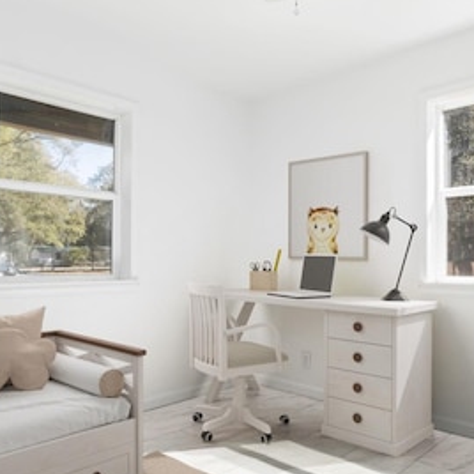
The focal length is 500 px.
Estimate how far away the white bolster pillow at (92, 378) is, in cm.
248.0
